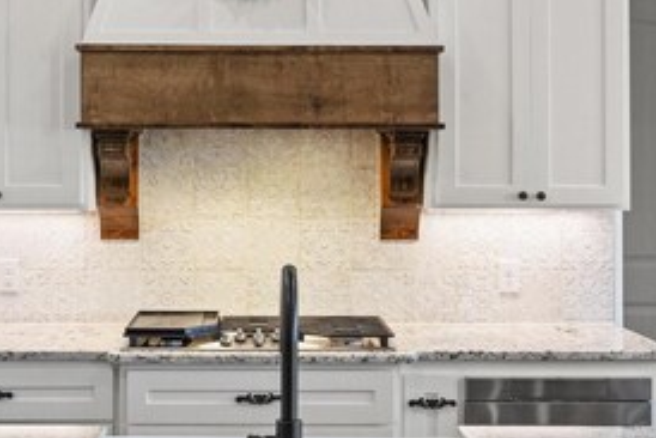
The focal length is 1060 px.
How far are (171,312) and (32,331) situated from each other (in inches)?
19.9

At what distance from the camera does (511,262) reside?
404 cm

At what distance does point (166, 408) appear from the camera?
11.1 ft

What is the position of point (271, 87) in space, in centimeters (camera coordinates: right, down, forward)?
(-19, -44, 354)

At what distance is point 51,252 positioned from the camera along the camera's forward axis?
395 cm

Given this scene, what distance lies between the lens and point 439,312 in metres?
4.03

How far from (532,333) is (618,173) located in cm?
64

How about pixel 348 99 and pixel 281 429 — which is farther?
pixel 348 99

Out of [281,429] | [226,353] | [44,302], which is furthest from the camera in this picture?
[44,302]

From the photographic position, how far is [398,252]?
403 cm

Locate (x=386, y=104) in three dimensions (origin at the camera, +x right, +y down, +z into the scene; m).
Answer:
(0.19, -0.39, 3.57)

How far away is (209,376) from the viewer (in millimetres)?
3380

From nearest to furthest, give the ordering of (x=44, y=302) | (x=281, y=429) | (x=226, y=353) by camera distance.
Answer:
(x=281, y=429)
(x=226, y=353)
(x=44, y=302)

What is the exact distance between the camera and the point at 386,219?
12.9 ft

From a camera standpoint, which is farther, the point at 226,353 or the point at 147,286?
the point at 147,286

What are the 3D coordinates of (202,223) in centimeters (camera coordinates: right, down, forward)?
(-47, 2, 397)

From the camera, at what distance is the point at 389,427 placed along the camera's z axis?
3435mm

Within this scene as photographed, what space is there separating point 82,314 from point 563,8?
2060mm

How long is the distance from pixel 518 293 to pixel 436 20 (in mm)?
1083

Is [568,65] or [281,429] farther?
[568,65]

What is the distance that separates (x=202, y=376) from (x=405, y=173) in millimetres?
997

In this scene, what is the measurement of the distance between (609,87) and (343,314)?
1247 mm

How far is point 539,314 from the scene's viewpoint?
13.3ft
